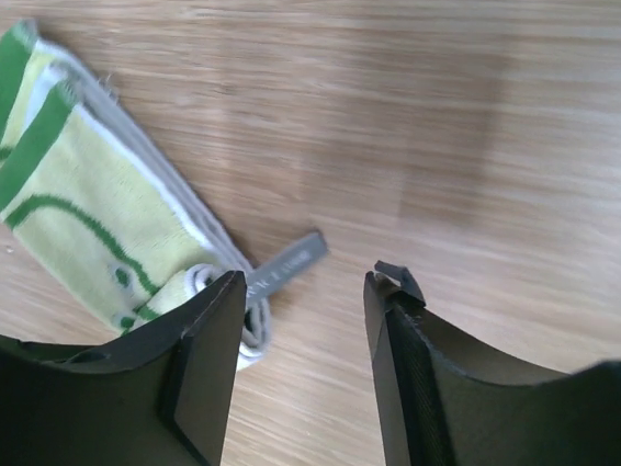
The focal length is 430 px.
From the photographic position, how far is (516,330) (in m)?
0.172

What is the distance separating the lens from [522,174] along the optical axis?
0.144 metres

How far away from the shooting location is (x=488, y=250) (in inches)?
6.36

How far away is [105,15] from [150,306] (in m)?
0.148

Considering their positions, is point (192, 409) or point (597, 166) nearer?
point (192, 409)

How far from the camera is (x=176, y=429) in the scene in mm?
78

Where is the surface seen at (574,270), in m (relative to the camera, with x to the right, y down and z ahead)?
(0.094, 0.013, 0.151)

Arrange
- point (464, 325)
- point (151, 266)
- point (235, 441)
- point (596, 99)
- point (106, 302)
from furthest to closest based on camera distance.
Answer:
point (235, 441), point (106, 302), point (151, 266), point (464, 325), point (596, 99)

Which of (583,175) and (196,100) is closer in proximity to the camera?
(583,175)

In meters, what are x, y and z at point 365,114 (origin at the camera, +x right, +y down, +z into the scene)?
(0.020, -0.044, 0.158)

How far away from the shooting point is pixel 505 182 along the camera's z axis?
5.82 inches

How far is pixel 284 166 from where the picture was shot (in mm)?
182

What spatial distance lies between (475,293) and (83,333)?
28.7cm

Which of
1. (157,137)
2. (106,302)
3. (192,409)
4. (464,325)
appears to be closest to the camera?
(192,409)

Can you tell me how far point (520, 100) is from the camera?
13.5 centimetres

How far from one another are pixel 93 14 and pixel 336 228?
0.472 ft

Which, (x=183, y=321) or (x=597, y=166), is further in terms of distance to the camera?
(x=597, y=166)

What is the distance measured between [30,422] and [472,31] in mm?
144

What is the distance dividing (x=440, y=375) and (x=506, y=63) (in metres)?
0.107

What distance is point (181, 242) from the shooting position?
214 millimetres

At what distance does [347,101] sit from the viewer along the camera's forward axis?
6.24 inches

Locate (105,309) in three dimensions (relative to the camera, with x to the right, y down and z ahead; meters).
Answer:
(-0.128, 0.048, 0.267)

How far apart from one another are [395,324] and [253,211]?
113 millimetres
